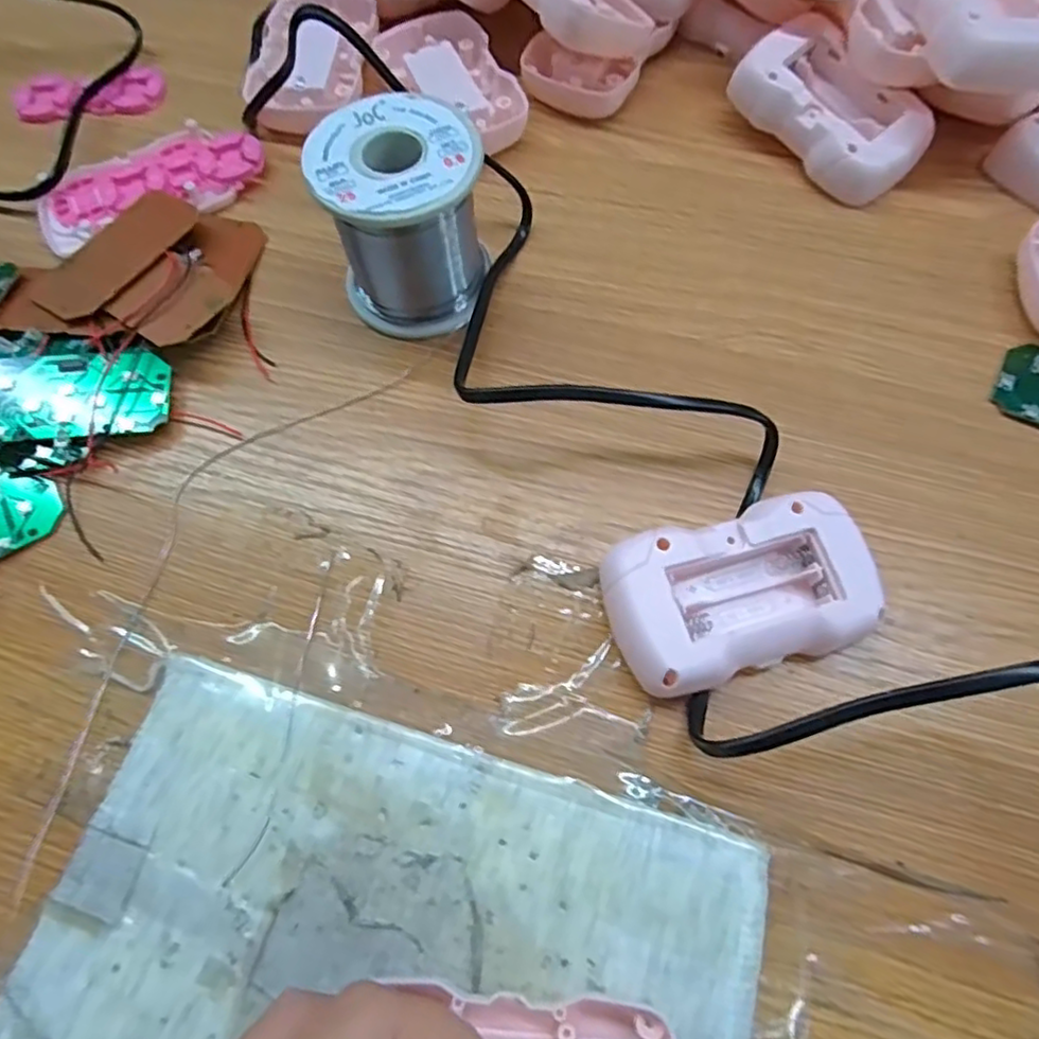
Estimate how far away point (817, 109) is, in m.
0.288
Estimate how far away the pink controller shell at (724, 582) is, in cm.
22.3
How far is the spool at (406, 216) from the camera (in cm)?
26.5
